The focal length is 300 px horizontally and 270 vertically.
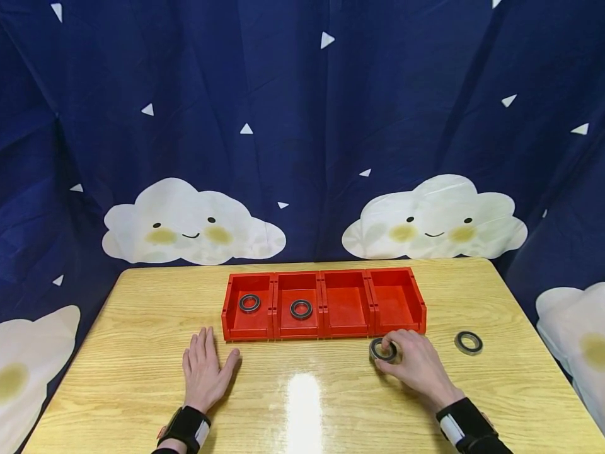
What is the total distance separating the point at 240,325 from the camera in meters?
0.691

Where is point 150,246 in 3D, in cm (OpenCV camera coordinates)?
(-38.9, 5.5, 76.7)

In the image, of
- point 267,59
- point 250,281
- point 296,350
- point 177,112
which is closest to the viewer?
point 267,59

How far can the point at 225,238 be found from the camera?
759 mm

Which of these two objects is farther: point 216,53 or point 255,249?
point 255,249

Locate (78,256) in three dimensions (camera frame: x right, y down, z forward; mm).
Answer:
(-467, 69, 625)

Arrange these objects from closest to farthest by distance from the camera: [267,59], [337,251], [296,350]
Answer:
1. [267,59]
2. [296,350]
3. [337,251]

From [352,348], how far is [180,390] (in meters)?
0.354

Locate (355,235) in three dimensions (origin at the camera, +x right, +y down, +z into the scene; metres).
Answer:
(0.130, 0.025, 0.751)

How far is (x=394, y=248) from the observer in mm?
787

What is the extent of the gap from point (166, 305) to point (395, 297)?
0.553 metres

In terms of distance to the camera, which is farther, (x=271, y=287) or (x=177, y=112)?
(x=271, y=287)

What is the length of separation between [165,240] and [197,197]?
181 millimetres

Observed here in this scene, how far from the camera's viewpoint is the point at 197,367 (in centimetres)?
57.7

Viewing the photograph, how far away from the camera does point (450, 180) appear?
631 mm

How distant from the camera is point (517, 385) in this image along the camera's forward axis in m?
0.577

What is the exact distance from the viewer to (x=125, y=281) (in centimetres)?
79.4

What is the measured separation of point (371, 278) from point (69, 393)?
66.5cm

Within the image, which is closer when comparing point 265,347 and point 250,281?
point 265,347

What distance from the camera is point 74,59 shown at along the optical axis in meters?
0.437

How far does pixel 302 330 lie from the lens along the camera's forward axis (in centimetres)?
67.7

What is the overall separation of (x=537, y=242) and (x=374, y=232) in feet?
1.127

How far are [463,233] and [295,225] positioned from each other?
41.1 centimetres
